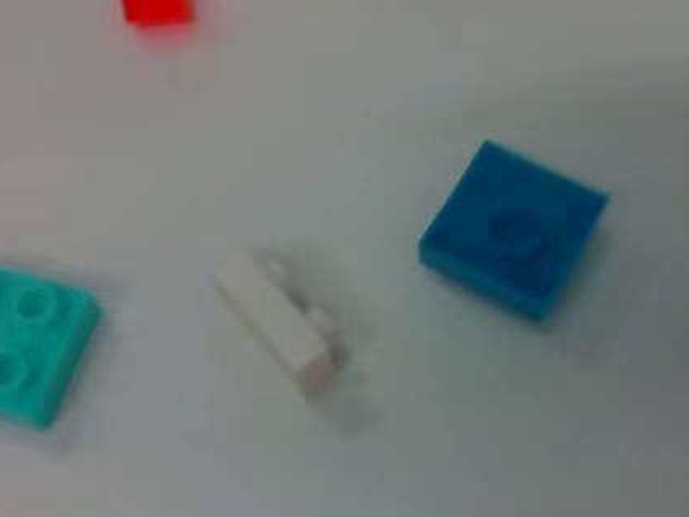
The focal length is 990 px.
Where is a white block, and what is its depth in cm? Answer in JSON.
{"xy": [263, 292], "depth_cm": 21.6}
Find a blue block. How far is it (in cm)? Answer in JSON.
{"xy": [510, 235], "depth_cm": 21.6}
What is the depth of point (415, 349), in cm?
21.8
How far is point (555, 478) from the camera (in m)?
0.207
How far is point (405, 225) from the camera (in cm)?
22.9
